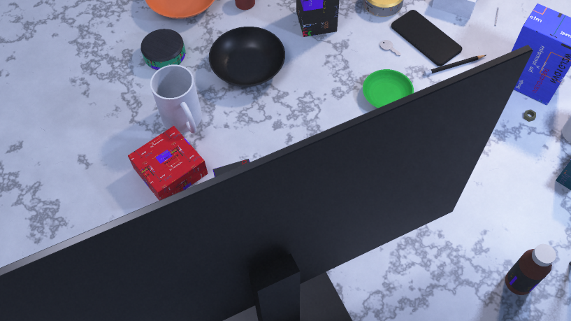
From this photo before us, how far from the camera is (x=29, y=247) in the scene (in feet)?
3.425

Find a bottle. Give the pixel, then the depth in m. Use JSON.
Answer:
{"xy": [530, 269], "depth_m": 0.911}

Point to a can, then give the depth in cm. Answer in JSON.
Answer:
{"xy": [163, 48], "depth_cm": 121.4}

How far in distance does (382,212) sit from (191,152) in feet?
1.407

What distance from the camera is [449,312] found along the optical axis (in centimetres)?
97.5

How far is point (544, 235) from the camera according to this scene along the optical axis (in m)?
1.038

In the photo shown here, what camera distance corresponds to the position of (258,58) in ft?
4.059

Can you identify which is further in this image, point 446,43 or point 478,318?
point 446,43

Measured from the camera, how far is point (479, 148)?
741 mm

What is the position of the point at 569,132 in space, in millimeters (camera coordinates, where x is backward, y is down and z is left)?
(-1111, -50, -510)

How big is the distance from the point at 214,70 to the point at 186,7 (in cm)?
21.4

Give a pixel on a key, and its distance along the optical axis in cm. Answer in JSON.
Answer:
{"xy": [388, 47], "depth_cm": 124.6}

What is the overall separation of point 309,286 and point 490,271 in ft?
0.973

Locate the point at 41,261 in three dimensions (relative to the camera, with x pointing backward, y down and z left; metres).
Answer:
(-0.495, 0.081, 0.197)

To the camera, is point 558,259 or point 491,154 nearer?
point 558,259

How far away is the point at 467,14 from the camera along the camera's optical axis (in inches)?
50.24

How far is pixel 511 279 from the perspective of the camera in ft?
3.182

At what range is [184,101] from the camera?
1078 mm

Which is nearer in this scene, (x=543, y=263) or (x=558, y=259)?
(x=543, y=263)

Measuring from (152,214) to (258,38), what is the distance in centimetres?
78.7
